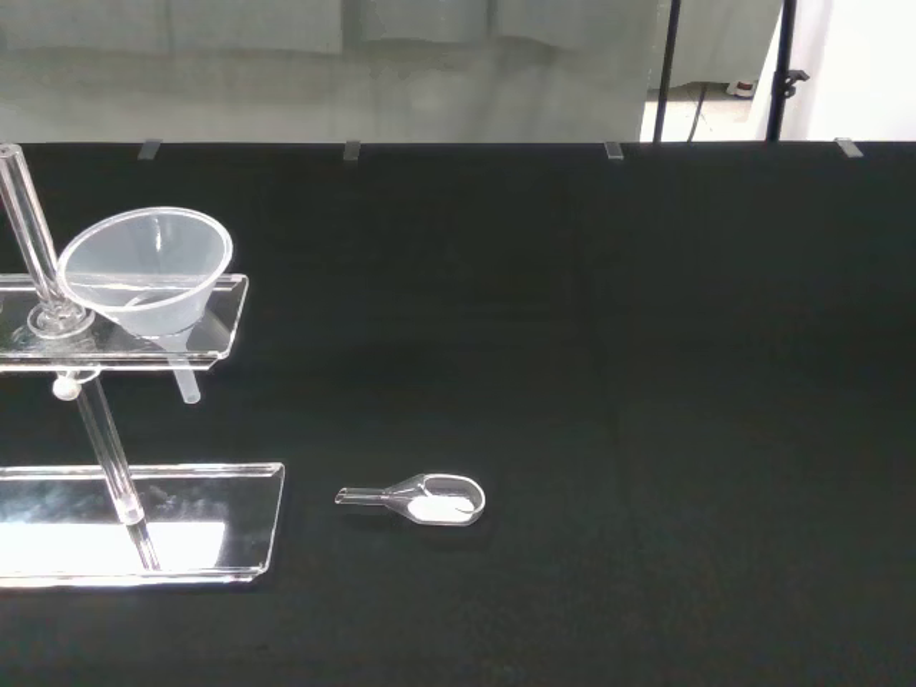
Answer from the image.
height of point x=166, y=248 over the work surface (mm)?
206 millimetres.
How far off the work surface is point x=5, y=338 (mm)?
185 millimetres.
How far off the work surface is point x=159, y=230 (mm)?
216 millimetres.
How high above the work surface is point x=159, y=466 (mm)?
0 millimetres.
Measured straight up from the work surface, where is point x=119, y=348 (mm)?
183 millimetres.
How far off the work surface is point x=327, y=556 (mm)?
0 millimetres.
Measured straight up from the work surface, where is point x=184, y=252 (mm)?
206 millimetres.
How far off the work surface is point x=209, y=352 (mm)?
184 millimetres.
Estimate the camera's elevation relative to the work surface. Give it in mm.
495 millimetres.
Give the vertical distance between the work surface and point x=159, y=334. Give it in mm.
188 millimetres.
